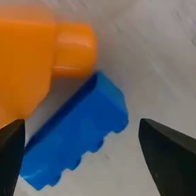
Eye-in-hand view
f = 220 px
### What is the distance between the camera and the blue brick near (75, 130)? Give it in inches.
4.6 inches

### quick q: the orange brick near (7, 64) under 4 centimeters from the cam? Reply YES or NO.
NO

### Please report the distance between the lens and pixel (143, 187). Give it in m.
0.163 meters

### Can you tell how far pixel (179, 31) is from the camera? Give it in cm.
12.5 centimeters

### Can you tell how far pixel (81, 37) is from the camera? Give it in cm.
10.7 centimeters

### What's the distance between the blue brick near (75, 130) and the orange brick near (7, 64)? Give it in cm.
4.8 centimeters

